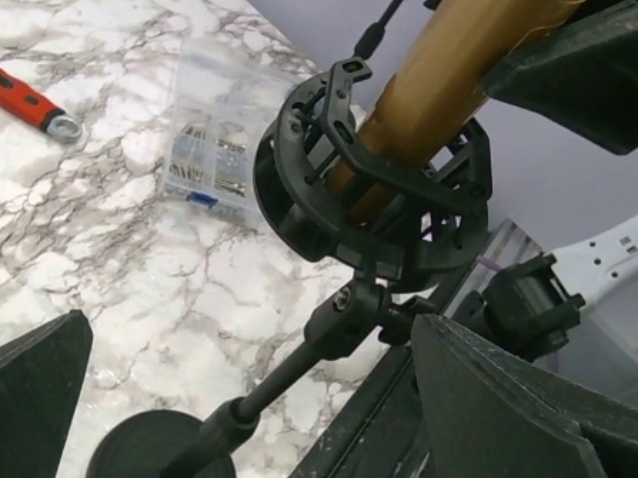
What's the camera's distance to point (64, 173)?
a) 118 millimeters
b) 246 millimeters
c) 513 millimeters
c
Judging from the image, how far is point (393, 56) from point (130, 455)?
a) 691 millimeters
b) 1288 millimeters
a
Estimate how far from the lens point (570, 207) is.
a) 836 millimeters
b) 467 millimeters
a
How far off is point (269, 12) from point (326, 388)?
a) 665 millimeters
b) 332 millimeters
a
